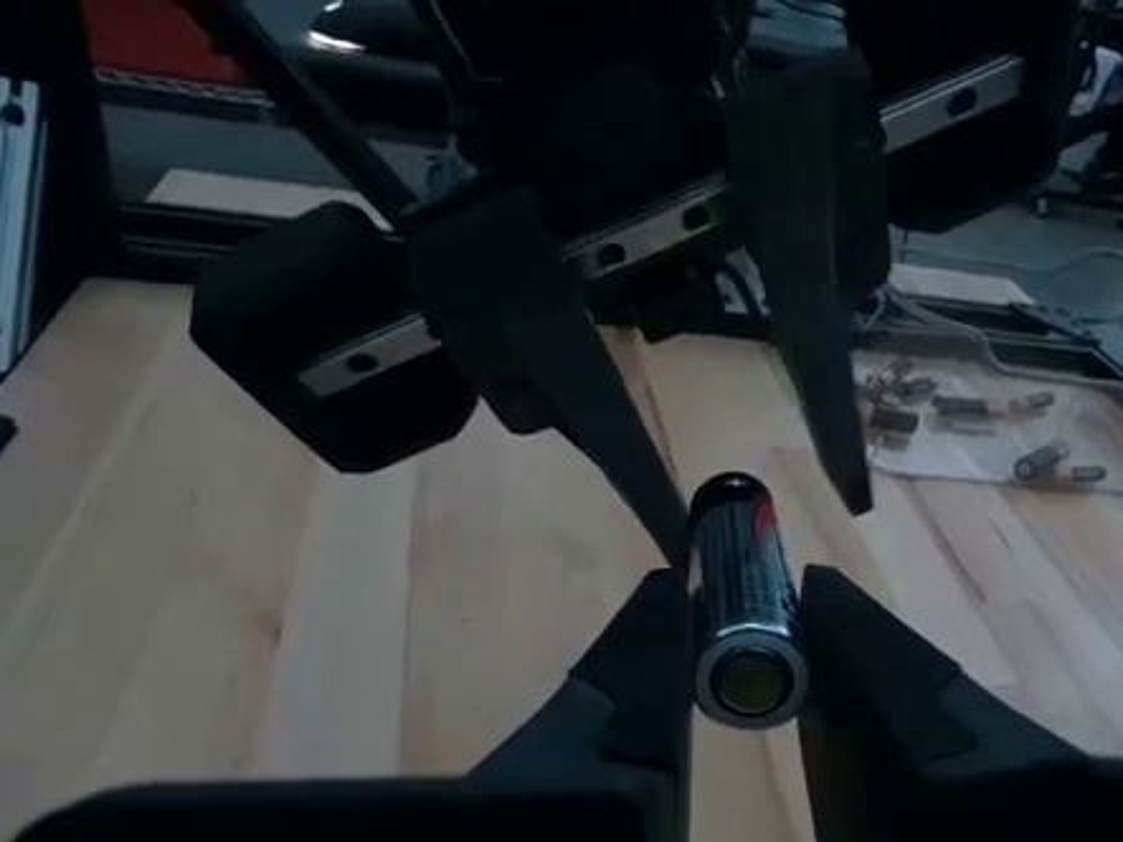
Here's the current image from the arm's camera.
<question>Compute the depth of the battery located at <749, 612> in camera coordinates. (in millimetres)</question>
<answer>About 92 mm.</answer>
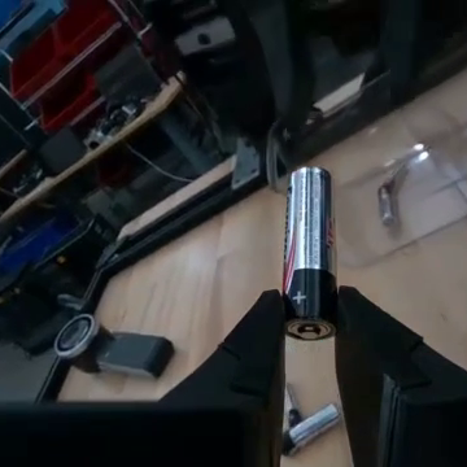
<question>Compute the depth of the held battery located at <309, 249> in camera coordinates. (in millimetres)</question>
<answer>About 107 mm.</answer>
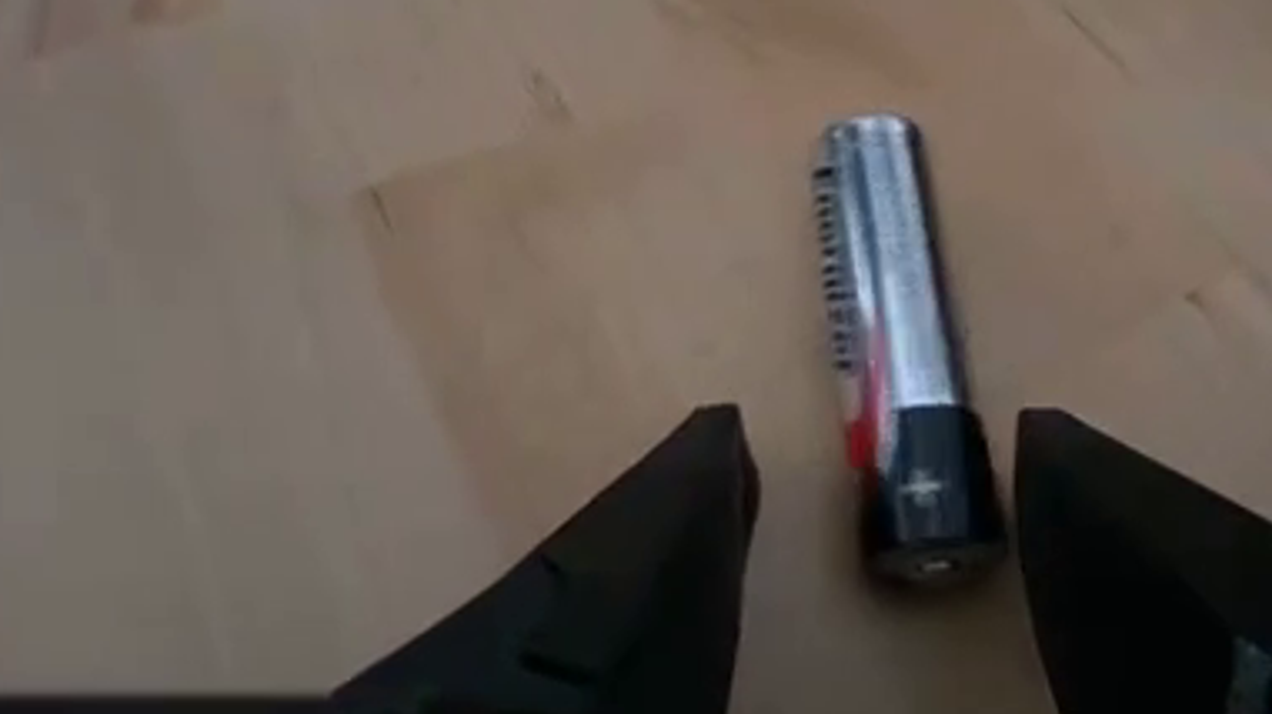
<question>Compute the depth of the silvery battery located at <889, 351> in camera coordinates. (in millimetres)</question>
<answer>About 109 mm.</answer>
